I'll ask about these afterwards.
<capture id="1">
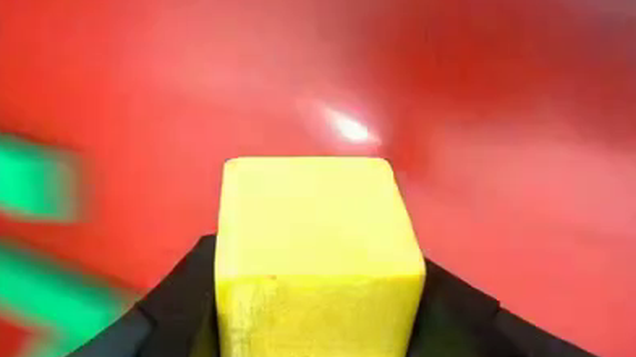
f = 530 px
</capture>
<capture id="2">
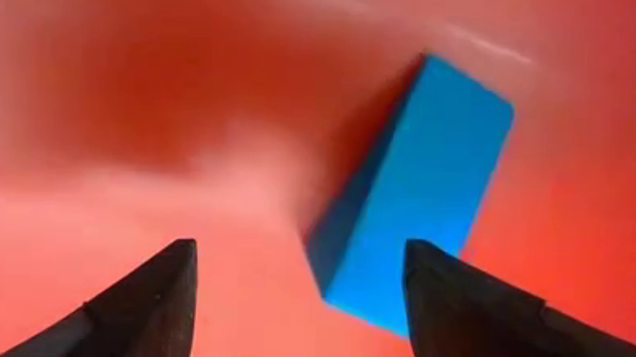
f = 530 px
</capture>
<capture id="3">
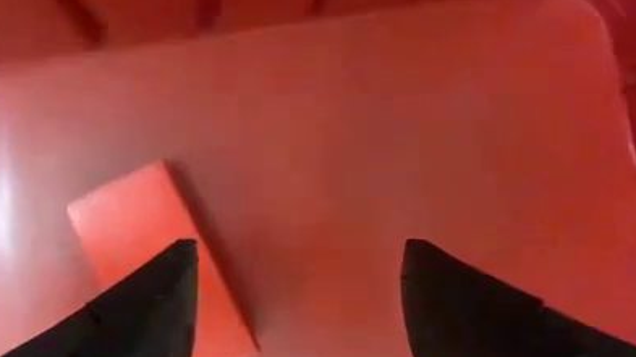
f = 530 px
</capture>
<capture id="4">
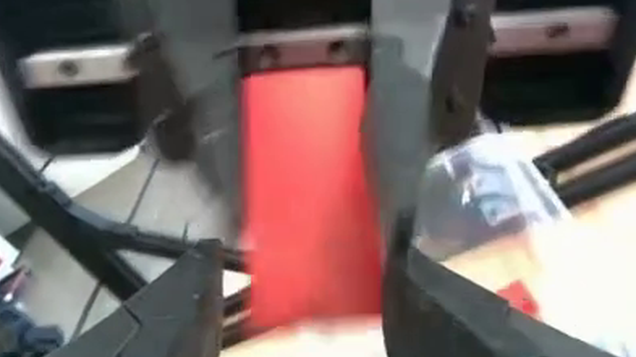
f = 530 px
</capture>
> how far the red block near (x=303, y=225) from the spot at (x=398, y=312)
Approx. 0.029 metres
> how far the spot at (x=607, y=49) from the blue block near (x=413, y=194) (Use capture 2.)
Approx. 0.064 metres
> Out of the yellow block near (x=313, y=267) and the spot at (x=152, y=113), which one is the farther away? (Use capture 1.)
The spot at (x=152, y=113)
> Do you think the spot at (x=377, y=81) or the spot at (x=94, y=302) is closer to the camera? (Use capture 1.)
The spot at (x=377, y=81)
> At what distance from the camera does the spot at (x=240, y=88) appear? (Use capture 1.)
Approx. 0.187 metres
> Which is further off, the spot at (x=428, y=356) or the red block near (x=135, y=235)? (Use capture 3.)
The red block near (x=135, y=235)
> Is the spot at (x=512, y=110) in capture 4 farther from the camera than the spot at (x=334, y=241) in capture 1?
Yes
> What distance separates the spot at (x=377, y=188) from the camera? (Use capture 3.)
Approx. 0.169 metres
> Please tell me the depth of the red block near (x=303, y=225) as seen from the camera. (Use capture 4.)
Approx. 0.112 metres
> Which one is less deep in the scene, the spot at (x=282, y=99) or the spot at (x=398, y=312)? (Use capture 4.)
The spot at (x=398, y=312)
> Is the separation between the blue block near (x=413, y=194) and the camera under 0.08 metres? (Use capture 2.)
No
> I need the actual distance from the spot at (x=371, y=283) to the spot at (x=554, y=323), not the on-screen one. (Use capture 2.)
Approx. 0.063 metres
